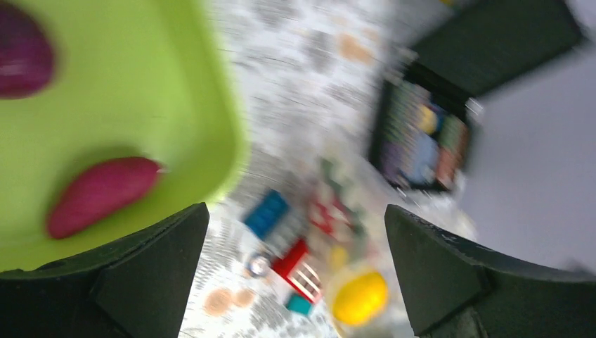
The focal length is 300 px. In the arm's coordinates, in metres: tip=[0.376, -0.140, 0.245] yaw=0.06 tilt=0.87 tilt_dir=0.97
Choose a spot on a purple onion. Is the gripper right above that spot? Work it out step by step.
Purple onion: pixel (25, 48)
Going straight down, the gripper lands at: (171, 149)
Gap right in the image ≈ -0.107 m
Gap up in the image ≈ 0.091 m
Image right, in the arm's axes = (cos(yaw), sin(yaw)) = (cos(0.06), sin(0.06)) = (0.998, 0.060)
Image up, in the arm's axes = (-sin(yaw), cos(yaw)) = (-0.060, 0.998)
Move = gap right * image right + gap up * image up = -0.107 * (0.998, 0.060) + 0.091 * (-0.060, 0.998) = (-0.112, 0.084) m
New position = tip + move = (0.376, -0.140) + (-0.112, 0.084) = (0.264, -0.056) m
Length of the move = sqrt((-0.112)^2 + 0.084^2) = 0.140 m
Lined up (within 0.02 m)? 0.140 >= 0.02, so no
